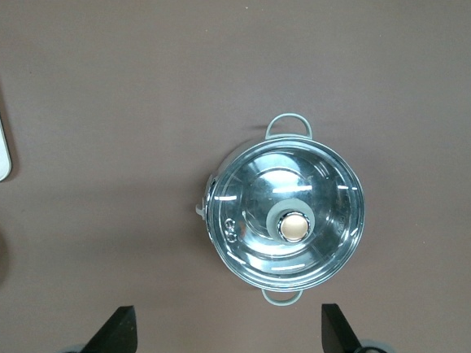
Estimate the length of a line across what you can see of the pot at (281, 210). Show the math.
Real span ~ 24.1 cm
Edges: (226, 265), (341, 159)
Span in the image = sqrt((341 - 226)**2 + (265 - 159)**2) = 156 px
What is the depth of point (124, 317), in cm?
13.7
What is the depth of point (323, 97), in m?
0.583
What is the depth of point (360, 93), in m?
0.586
